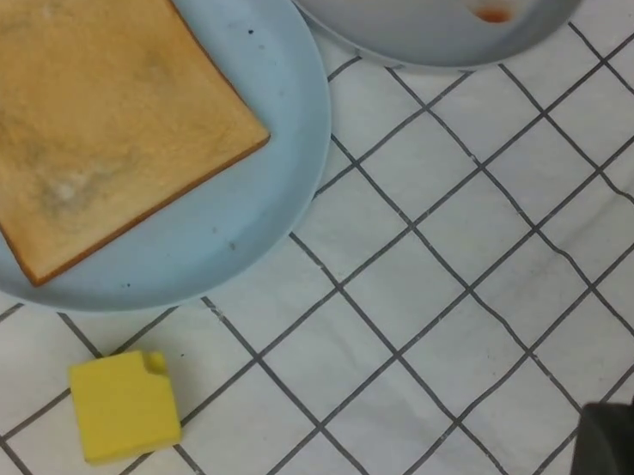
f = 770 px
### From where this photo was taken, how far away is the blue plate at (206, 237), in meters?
I'd say 0.341 m.

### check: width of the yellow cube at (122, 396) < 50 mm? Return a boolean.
True

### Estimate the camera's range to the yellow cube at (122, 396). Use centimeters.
The camera is 28.6 cm from the yellow cube at (122, 396).

